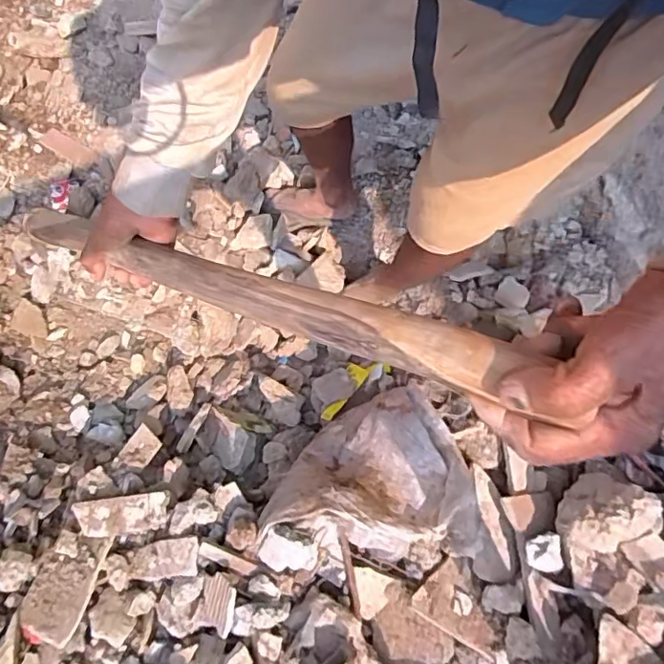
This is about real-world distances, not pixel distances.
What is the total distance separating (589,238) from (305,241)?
0.562 meters

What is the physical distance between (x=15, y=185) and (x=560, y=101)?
3.615 feet

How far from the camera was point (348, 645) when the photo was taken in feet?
2.430

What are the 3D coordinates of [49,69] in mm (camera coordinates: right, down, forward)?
(-663, -616, 1083)

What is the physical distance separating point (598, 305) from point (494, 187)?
0.572 metres

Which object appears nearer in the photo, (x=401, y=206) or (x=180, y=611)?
(x=180, y=611)

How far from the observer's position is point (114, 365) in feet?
3.476

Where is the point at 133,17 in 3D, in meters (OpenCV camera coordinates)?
(-0.481, -0.768, 1.137)

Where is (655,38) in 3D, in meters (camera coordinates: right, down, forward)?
(0.262, -0.244, 0.452)

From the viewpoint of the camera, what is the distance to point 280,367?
1076 mm

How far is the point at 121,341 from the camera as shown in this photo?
42.20 inches

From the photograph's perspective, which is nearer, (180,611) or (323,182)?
(180,611)

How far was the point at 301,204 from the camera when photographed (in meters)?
1.179

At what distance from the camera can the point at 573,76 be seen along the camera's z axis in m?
0.465

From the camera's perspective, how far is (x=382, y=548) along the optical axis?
0.796 metres

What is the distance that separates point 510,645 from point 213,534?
1.338ft

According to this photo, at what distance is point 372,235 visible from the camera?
4.070 ft

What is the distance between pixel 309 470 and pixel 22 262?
2.451ft

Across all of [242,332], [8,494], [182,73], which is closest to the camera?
[182,73]

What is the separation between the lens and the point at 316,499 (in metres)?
0.750

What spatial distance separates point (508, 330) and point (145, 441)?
67.5cm

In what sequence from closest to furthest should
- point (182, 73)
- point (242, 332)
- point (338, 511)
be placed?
point (182, 73) → point (338, 511) → point (242, 332)
